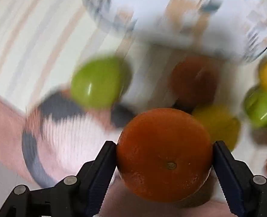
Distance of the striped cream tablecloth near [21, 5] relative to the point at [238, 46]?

0.332 m

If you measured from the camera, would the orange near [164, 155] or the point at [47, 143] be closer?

the orange near [164, 155]

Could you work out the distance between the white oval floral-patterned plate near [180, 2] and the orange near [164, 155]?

0.213 m

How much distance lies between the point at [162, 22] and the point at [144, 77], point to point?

0.075 m

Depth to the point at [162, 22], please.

0.215 m

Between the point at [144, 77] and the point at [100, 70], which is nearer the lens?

the point at [100, 70]

